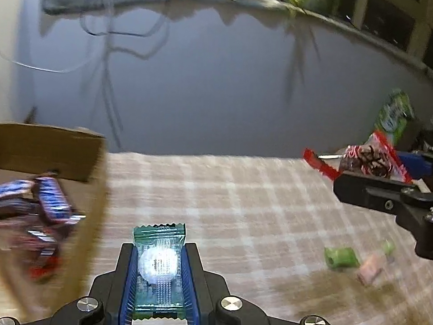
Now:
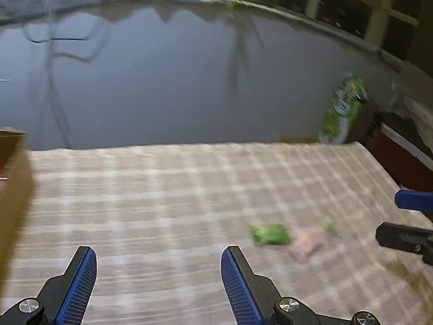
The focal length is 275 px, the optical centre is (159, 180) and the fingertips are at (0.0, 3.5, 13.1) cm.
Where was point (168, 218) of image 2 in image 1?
[249, 237]
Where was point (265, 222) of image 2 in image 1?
[336, 244]
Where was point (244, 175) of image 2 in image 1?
[316, 194]
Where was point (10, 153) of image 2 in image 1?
[90, 158]
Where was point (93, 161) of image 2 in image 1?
[170, 169]
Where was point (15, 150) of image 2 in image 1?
[96, 155]
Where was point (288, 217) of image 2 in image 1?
[355, 240]
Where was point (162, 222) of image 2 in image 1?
[244, 240]
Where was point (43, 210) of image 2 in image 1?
[119, 222]
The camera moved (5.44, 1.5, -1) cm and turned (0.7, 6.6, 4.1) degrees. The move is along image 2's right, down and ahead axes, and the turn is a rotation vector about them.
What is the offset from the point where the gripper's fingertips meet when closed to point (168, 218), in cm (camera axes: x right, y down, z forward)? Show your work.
In image 1: (249, 237)
Lens distortion: too large to triangulate
Estimated depth: about 27.2 cm
Right of the camera = (x - centre x) * depth / focal length = (168 - 159) * 27.2 / 275 = 0.9 cm
Down from the camera = (y - centre y) * depth / focal length = (218 - 180) * 27.2 / 275 = 3.8 cm
Offset = (right, down, depth) - fingertips = (0.9, 3.8, 27.2) - (0.0, 3.5, 13.1) = (0.9, 0.3, 14.1) cm
Between the fingers? no
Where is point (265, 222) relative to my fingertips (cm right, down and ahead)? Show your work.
In image 1: (336, 244)
Lens distortion: too large to triangulate
Estimated depth: about 28.1 cm
Right of the camera: about 11.5 cm
Down from the camera: about 4.6 cm
Offset = (right, down, depth) - fingertips = (11.5, 4.6, 28.1) - (0.0, 3.5, 13.1) = (11.5, 1.1, 15.0) cm
Between the fingers? no
